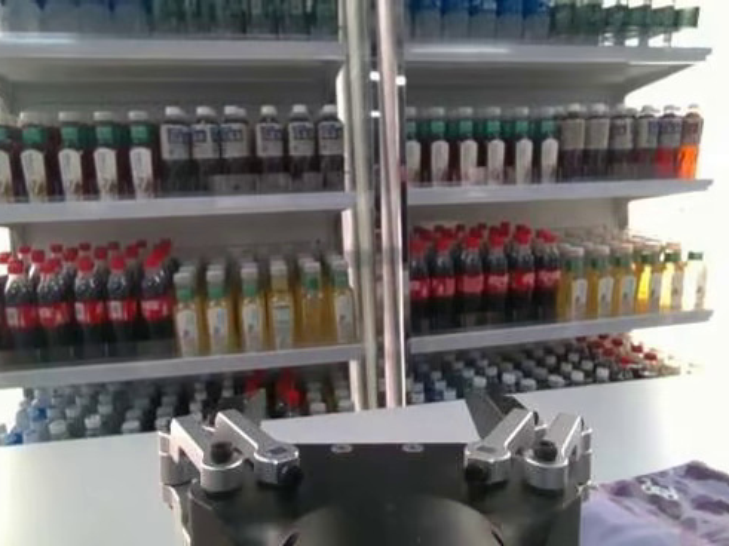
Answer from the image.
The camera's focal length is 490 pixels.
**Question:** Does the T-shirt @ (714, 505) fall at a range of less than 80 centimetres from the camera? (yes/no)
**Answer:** Yes.

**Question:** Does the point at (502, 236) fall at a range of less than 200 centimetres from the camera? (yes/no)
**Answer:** Yes.

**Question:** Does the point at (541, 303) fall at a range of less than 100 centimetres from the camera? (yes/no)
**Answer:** No.

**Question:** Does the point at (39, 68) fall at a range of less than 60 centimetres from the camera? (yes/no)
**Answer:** No.

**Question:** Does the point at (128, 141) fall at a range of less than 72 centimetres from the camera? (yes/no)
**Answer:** No.

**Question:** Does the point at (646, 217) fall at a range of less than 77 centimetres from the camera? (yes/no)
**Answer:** No.

